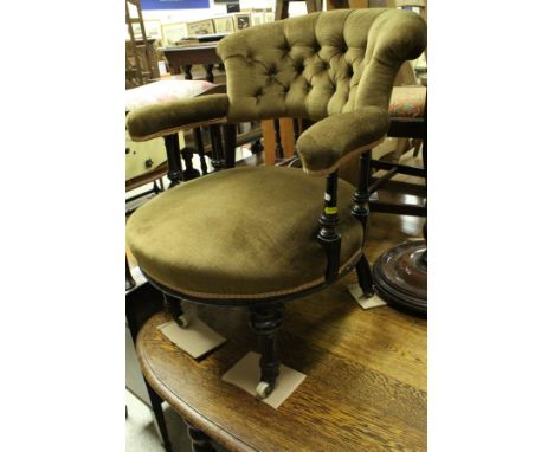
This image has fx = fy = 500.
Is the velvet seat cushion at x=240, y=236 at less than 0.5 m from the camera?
No.

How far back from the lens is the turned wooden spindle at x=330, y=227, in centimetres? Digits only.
103.6

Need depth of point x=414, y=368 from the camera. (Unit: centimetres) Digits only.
123.8

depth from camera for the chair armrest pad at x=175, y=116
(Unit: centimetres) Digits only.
130.0

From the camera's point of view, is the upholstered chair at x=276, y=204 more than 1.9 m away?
No.

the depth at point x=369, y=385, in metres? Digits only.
1.200

